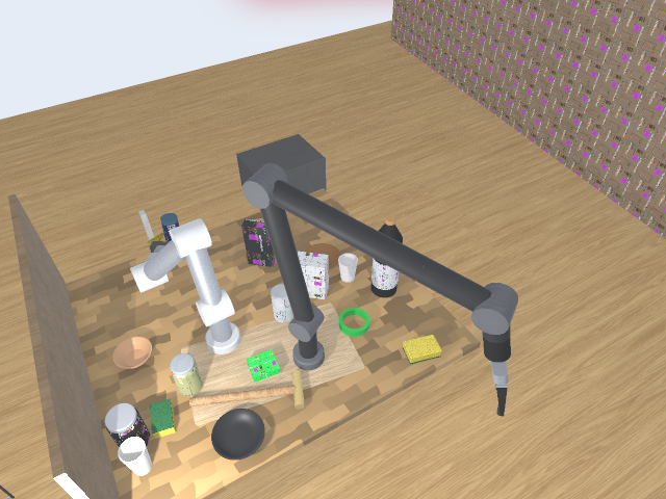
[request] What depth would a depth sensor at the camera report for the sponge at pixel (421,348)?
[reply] Estimated at 1.45 m.
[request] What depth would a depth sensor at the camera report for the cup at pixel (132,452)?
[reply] Estimated at 1.20 m.
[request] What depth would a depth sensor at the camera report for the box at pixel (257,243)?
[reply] Estimated at 1.68 m.
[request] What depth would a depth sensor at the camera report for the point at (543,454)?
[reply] Estimated at 2.18 m.
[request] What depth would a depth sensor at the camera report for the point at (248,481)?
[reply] Estimated at 2.08 m.
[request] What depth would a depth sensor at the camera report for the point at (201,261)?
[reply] Estimated at 1.30 m.
